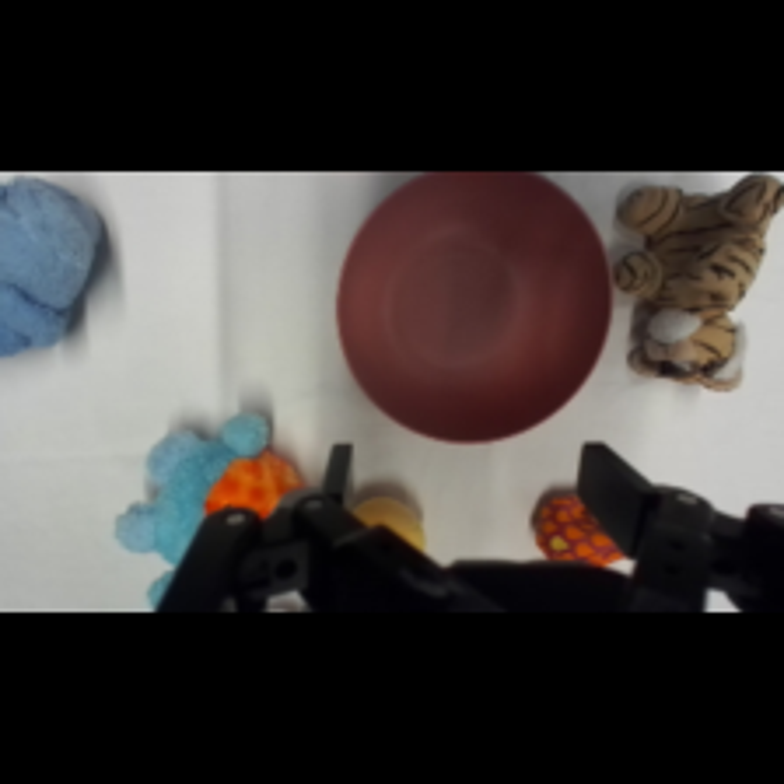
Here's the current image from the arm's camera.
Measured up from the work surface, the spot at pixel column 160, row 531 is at 50 millimeters.
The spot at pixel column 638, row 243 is 0 millimeters above the work surface.
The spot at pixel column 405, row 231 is 22 millimeters above the work surface.
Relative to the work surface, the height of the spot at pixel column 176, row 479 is 45 millimeters.
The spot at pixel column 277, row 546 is 247 millimeters above the work surface.
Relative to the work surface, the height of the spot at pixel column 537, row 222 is 30 millimeters.
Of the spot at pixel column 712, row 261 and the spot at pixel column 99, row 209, the spot at pixel column 712, row 261 is higher.
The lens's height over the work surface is 335 millimeters.
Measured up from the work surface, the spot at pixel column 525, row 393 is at 37 millimeters.
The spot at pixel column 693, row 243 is 34 millimeters above the work surface.
